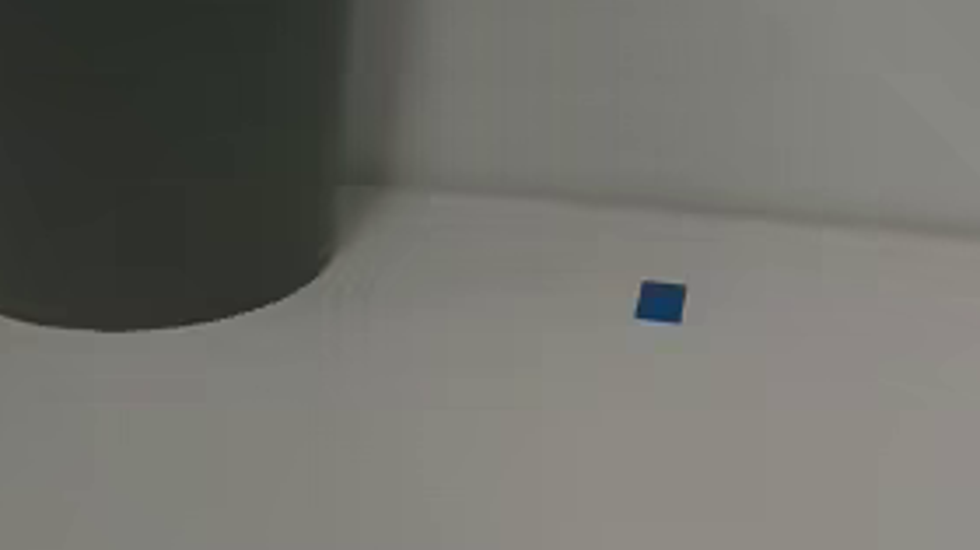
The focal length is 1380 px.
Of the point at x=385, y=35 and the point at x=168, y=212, the point at x=168, y=212 is lower.
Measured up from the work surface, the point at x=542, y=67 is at six centimetres.
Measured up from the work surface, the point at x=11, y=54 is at ten centimetres.
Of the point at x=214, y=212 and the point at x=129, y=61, the point at x=214, y=212 is lower.
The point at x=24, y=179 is six centimetres above the work surface.
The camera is twenty-three centimetres above the work surface.
